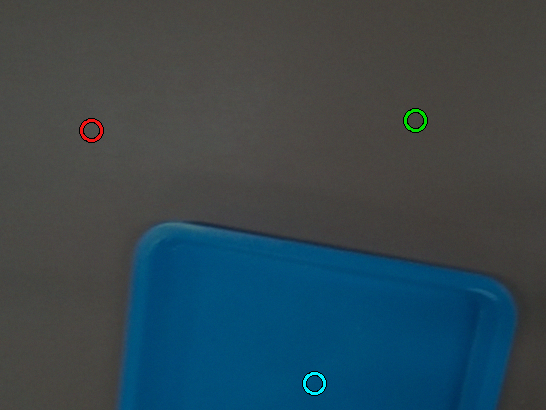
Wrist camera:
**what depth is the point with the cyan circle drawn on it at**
~52.9 cm

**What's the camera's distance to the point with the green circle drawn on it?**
~50.0 cm

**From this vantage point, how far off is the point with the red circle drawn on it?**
~54.7 cm

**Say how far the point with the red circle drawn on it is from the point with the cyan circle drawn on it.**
~30.8 cm

